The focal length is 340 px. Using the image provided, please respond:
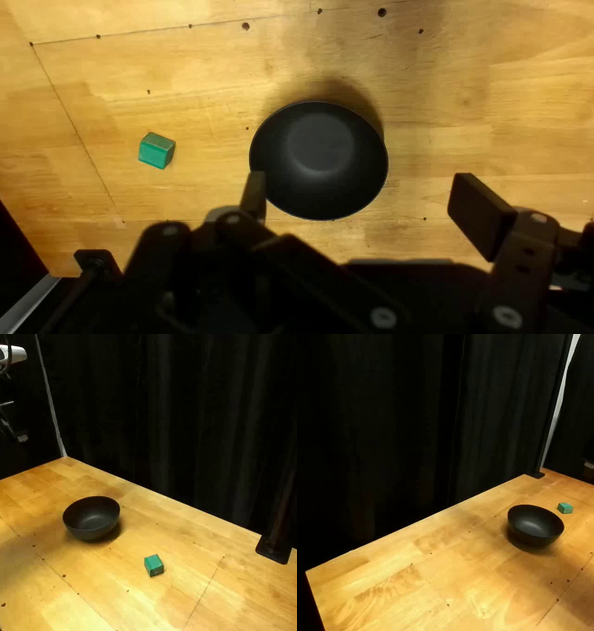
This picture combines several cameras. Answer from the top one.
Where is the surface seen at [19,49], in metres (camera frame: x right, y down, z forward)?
(-0.406, -0.174, 0.496)

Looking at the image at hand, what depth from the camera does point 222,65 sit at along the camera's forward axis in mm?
461

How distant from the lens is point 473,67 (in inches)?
16.34

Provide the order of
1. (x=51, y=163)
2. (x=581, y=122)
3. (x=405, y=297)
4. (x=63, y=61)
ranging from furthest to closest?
(x=51, y=163) → (x=63, y=61) → (x=581, y=122) → (x=405, y=297)

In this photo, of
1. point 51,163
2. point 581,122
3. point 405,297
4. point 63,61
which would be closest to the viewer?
point 405,297

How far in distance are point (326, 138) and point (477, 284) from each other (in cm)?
40.1

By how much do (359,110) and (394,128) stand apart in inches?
2.13

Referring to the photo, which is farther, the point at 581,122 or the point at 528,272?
the point at 581,122

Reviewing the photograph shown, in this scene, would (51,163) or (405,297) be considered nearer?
(405,297)

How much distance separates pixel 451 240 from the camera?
53.7cm

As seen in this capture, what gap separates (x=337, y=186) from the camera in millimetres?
503

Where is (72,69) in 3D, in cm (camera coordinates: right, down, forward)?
(-33.1, -14.5, 49.7)

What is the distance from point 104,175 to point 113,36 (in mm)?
238

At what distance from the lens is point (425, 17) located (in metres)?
0.397

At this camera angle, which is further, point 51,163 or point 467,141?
point 51,163

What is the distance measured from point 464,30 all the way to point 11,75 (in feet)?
2.110

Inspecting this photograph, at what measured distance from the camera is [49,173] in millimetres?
599

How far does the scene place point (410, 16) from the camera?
39.9 centimetres

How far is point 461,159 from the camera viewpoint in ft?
1.549

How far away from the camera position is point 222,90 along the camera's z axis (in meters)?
0.476

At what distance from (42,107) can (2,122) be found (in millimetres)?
91

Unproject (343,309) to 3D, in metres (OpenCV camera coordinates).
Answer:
(0.009, 0.029, 0.069)

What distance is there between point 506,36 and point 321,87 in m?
0.223
